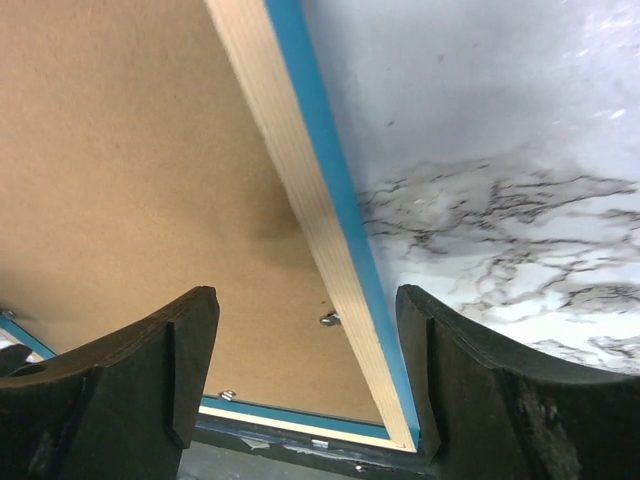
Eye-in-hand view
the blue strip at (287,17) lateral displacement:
Left: 0.3 cm.
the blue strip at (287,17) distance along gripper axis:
3.0 cm.
